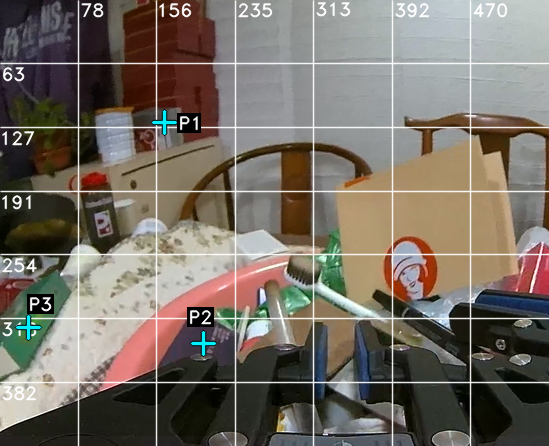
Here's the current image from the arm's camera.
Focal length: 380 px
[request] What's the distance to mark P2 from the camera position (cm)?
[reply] 20.1
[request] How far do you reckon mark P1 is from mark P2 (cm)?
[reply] 115.1
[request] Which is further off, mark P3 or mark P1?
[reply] mark P1
